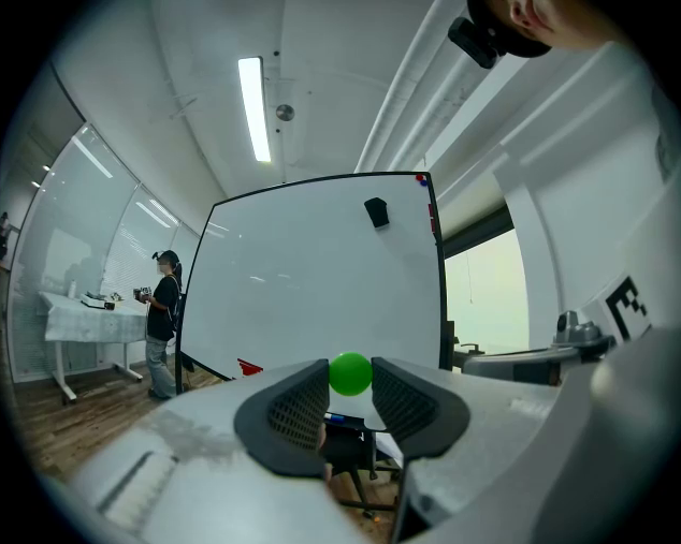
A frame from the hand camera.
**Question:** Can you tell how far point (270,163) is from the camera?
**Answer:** 208.9 cm

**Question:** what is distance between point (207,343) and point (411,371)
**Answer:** 83.6 cm

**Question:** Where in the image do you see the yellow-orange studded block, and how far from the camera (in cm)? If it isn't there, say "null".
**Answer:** null

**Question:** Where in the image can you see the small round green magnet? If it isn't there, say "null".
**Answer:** (350,375)

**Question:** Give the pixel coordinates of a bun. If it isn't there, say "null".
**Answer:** null

